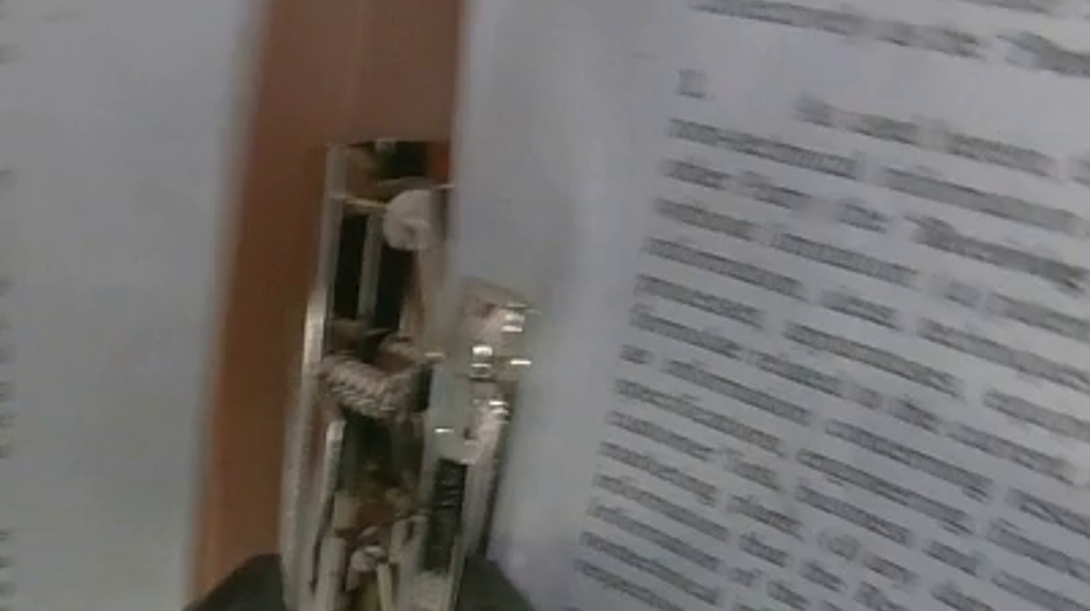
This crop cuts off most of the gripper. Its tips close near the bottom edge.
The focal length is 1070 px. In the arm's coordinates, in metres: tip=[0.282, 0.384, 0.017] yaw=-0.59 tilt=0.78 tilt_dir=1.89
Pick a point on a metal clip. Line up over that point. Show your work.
Metal clip: pixel (403, 405)
Spot straight below the gripper: (371, 586)
Error right in the picture ≈ 0.005 m
Error up in the picture ≈ 0.027 m
Picture right, in the arm's axes = (cos(yaw), sin(yaw)) = (cos(-0.59), sin(-0.59)) = (0.831, -0.556)
Picture up, in the arm's axes = (-sin(yaw), cos(yaw)) = (0.556, 0.831)
Move = error right * picture right + error up * picture up = 0.005 * (0.831, -0.556) + 0.027 * (0.556, 0.831) = (0.019, 0.020) m
Target = tip + move = (0.282, 0.384) + (0.019, 0.020) = (0.301, 0.404) m
Distance to move = sqrt(0.019^2 + 0.020^2) = 0.028 m
Lined up before the move (within 0.02 m)? 0.028 >= 0.02, so no
